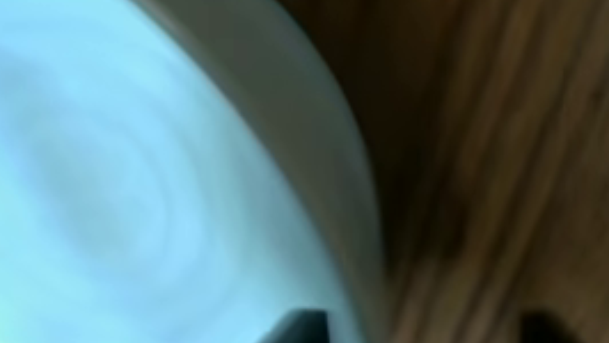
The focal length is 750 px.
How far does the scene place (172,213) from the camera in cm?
11.7

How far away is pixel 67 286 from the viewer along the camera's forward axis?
0.131 m

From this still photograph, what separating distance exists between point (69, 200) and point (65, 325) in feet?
0.083

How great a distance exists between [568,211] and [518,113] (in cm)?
1.7

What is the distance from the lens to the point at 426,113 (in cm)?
10.5

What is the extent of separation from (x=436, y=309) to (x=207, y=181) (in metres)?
0.041

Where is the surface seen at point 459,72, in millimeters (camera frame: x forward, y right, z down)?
(101, 22, -14)

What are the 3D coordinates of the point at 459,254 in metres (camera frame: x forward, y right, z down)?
(0.114, 0.024, 0.013)

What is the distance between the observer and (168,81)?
10.7cm

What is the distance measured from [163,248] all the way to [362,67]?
0.140 feet

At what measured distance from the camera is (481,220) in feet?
0.362

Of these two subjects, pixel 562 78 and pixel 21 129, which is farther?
pixel 21 129

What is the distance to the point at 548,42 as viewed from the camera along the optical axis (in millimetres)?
96

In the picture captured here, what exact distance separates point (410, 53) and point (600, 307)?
49 millimetres

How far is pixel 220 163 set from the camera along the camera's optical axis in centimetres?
11.0

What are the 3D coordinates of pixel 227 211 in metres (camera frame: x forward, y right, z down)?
(0.114, -0.011, 0.006)

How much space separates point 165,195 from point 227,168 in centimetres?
1.2

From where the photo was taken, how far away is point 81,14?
10.6 cm

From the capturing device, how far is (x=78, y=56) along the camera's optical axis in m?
0.109
